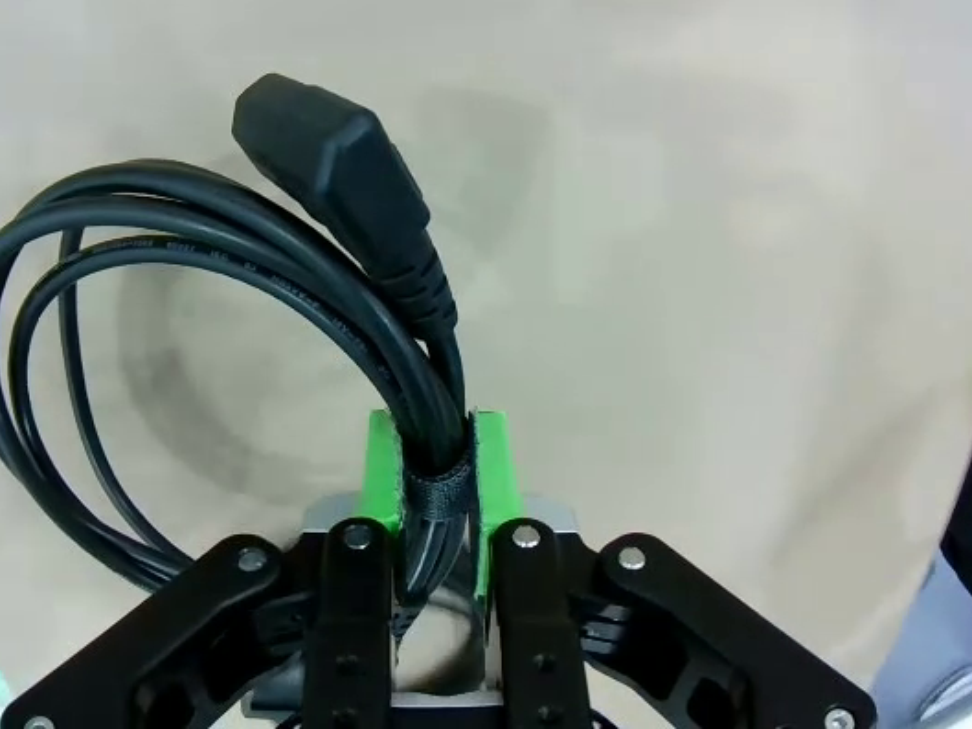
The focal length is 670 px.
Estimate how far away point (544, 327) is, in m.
0.241
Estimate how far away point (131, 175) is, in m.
0.122
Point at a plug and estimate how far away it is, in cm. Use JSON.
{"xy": [318, 145], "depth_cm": 9.7}
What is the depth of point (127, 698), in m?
0.072
